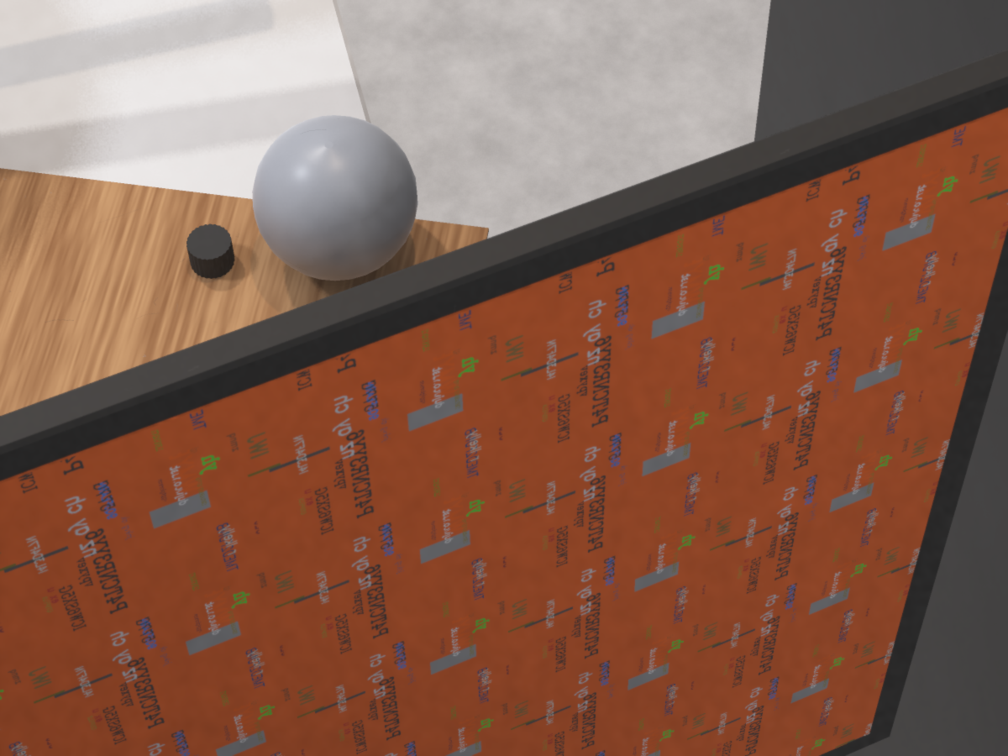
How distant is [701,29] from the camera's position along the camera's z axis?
7.434 ft

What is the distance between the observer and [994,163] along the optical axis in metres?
0.478

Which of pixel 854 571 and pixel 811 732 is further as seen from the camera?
pixel 811 732

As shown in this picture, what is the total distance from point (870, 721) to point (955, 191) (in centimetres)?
27.0

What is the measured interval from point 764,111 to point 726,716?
2.695ft

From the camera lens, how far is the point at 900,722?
1414 millimetres

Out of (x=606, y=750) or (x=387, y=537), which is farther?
(x=606, y=750)

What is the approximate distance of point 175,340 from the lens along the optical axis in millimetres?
914

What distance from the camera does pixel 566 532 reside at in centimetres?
52.6

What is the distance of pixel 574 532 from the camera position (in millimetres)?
528

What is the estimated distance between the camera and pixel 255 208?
901 millimetres

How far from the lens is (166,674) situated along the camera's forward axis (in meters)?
0.499

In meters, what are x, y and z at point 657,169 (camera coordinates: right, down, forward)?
(0.145, -0.197, 2.168)

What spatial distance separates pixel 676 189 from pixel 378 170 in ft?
1.485

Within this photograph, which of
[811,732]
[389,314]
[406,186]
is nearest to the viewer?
[389,314]

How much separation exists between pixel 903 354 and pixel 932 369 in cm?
1.6

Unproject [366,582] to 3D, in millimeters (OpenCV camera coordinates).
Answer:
(-30, 45, 505)
